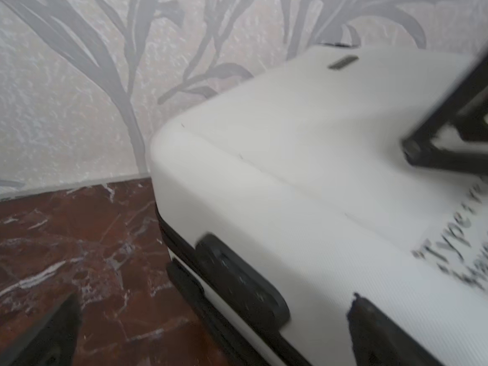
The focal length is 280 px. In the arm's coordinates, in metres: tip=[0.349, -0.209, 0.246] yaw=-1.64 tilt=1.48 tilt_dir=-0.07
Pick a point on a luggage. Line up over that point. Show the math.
Luggage: at (383, 282)
Going straight down, the gripper lands at: (215, 360)
Gap right in the image ≈ 0.077 m
Gap up in the image ≈ 0.026 m
Image right, in the arm's axes = (cos(yaw), sin(yaw)) = (cos(-1.64), sin(-1.64)) = (-0.069, -0.998)
Image up, in the arm's axes = (-sin(yaw), cos(yaw)) = (0.998, -0.069)
Move = gap right × image right + gap up × image up = 0.077 × (-0.069, -0.998) + 0.026 × (0.998, -0.069) = (0.021, -0.079) m
Goal = tip + move = (0.349, -0.209) + (0.021, -0.079) = (0.370, -0.288) m
Length of the move = √(0.021² + (-0.079)²) = 0.082 m
Lined up to begin with (within 0.02 m)? 0.082 ≥ 0.02, so no
